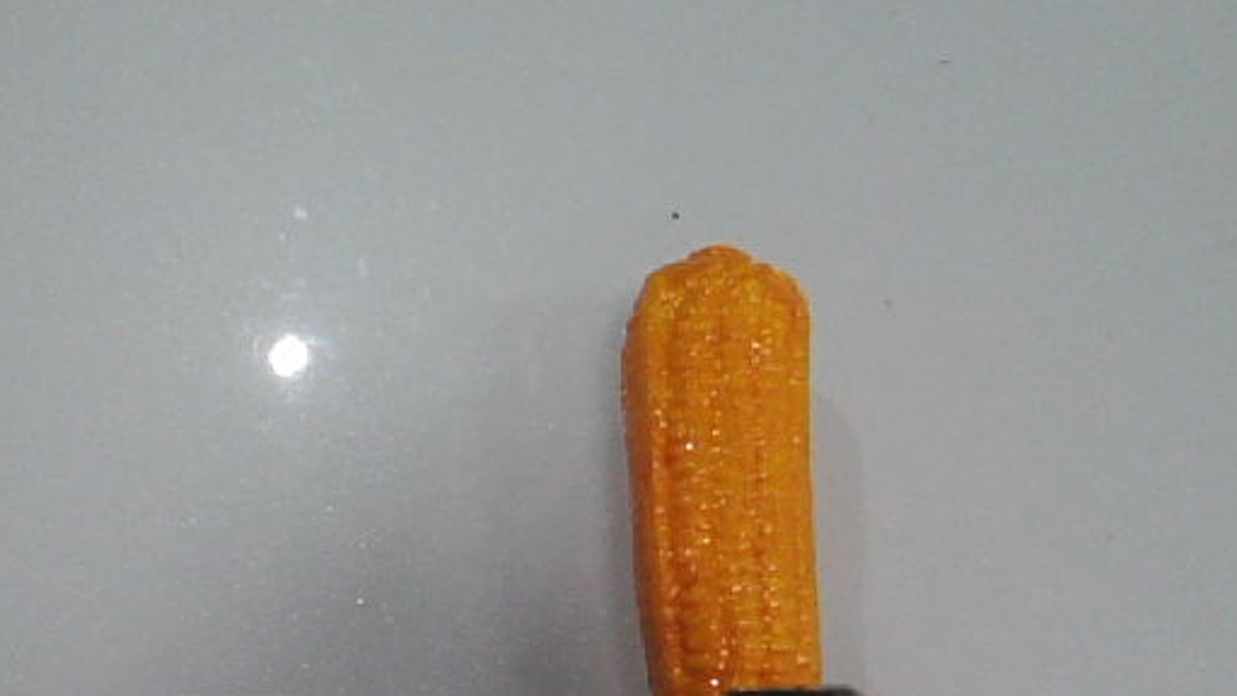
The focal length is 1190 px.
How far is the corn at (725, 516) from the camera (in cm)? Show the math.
Actual size ~ 4.0 cm
Endpoints: (633, 520), (809, 514)
Size in pixels = sqrt((809 - 633)**2 + (520 - 514)**2) = 176 px
Distance = focal length * actual size / size in pixels = 1190 * 4.0 / 176 = 27.0 cm
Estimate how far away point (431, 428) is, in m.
0.327
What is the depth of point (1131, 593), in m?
0.288
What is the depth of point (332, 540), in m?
0.317
